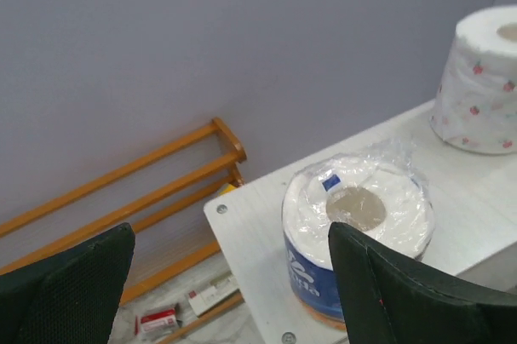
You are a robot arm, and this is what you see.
Q: By how much, and which way, is the orange rack at (143,201) off to the side of the gripper?
A: left 144 millimetres
Q: How far is the blue roll at (313,227) laterally from where the fingertips are?
A: right 53 millimetres
Q: Robot self-check: advance 90 millimetres in gripper direction; still short of the blue roll at (313,227)? (Y/N)
A: N
